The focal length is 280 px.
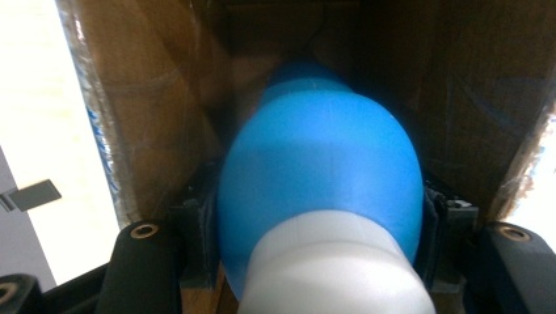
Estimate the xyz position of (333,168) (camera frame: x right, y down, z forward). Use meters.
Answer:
(0.013, 0.003, 0.066)

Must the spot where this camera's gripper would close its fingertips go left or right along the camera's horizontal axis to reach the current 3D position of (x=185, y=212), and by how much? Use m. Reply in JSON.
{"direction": "left", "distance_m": 0.033}

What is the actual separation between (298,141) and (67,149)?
25.6cm

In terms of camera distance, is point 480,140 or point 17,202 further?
point 17,202

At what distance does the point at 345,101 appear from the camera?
0.073 metres

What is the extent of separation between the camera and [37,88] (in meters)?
0.225

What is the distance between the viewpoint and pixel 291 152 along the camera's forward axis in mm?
68

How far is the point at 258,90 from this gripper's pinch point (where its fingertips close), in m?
0.120

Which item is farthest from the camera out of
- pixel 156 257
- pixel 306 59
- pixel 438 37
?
pixel 306 59

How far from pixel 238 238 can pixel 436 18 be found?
98mm

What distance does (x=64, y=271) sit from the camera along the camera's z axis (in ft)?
0.956

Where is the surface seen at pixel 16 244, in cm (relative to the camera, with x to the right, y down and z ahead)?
(-25.9, 8.7, 28.0)

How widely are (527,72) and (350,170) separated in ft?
0.150

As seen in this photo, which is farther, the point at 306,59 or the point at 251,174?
the point at 306,59

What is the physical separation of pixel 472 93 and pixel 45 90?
0.284 m

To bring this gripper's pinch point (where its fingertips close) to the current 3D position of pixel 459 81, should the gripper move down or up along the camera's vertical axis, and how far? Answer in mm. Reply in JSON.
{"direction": "up", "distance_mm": 30}

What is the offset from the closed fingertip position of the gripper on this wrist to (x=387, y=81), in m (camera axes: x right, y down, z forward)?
(0.039, -0.040, 0.015)

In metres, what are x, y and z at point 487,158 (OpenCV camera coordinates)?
(0.057, 0.001, 0.076)

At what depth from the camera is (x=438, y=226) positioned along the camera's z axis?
0.240 ft

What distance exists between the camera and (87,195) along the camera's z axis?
25.9 centimetres

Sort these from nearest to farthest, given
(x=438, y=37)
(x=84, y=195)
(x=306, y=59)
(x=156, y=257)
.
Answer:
(x=156, y=257) → (x=438, y=37) → (x=306, y=59) → (x=84, y=195)

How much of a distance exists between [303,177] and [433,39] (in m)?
0.075

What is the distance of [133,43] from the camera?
2.81 inches

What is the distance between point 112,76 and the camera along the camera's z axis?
0.207 feet

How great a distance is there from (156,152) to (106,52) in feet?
0.102

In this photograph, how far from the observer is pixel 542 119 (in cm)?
6.2
